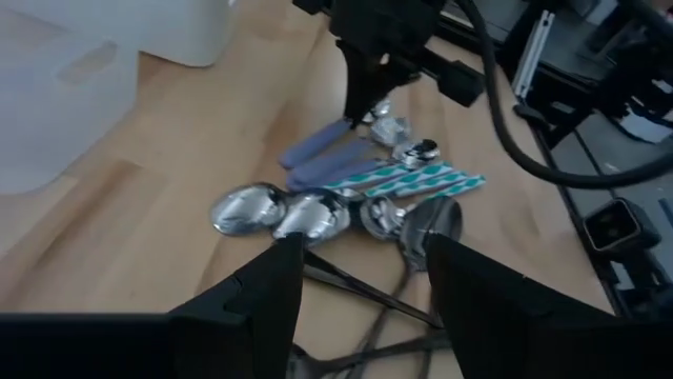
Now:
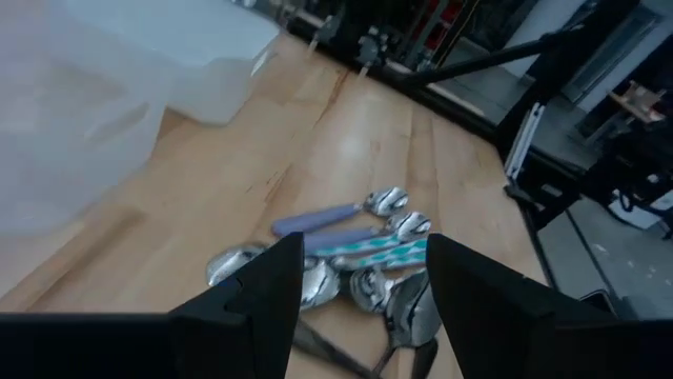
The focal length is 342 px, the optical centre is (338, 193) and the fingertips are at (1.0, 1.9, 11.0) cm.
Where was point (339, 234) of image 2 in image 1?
[344, 167]
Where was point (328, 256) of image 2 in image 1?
[335, 188]
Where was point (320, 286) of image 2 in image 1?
[329, 219]
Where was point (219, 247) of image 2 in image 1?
[220, 192]
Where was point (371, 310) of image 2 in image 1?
[384, 237]
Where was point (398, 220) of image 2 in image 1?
[404, 149]
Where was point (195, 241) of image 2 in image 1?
[194, 188]
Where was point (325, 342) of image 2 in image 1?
[340, 273]
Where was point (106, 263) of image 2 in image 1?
[104, 217]
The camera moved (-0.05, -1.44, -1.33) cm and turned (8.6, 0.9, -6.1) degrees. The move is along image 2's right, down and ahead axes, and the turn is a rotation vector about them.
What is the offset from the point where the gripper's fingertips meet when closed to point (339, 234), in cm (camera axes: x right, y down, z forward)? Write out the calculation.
Same point in image 1: (344, 167)
Lens distortion: small
Corrected for the turn = (344, 167) rotated by (-8.6, -0.9, 6.1) degrees = (339, 219)
Disparity in y = 219 - 234 = -15 px
Pixels from centre = 219 - 193 = 26 px
Depth = (focal length * move down - pixels from centre * move ahead) / disparity = (342 * (-1.44) - 26 * (-1.33)) / (-15) = (-492.48 - (-34.58)) / (-15) = -457.9 / (-15) = 30.5 cm
Right of the camera = (x - centre x) * depth / focal length = (339 - 338) * 30.5 / 342 = 0.1 cm
Down from the camera = (y - centre y) * depth / focal length = (234 - 193) * 30.5 / 342 = 3.7 cm
From the fingertips = (right, down, depth) - fingertips = (0.1, 3.7, 30.5) - (1.0, 1.9, 11.0) = (-0.9, 1.8, 19.5) cm
Would the fingertips close on that exact spot? no
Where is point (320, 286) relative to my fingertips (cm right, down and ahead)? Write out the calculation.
Same point in image 1: (329, 219)
Lens distortion: small
Corrected for the turn = (329, 219) rotated by (-8.6, -0.9, 6.1) degrees = (318, 270)
Disparity in y = 270 - 286 = -16 px
Pixels from centre = 270 - 193 = 77 px
Depth = (focal length * move down - pixels from centre * move ahead) / disparity = (342 * (-1.44) - 77 * (-1.33)) / (-16) = (-492.48 - (-102.41)) / (-16) = -390.07 / (-16) = 24.4 cm
Right of the camera = (x - centre x) * depth / focal length = (320 - 338) * 24.4 / 342 = -1.3 cm
Down from the camera = (y - centre y) * depth / focal length = (286 - 193) * 24.4 / 342 = 6.6 cm
From the fingertips = (right, down, depth) - fingertips = (-1.3, 6.6, 24.4) - (1.0, 1.9, 11.0) = (-2.3, 4.7, 13.4) cm
Would the fingertips close on that exact spot? no
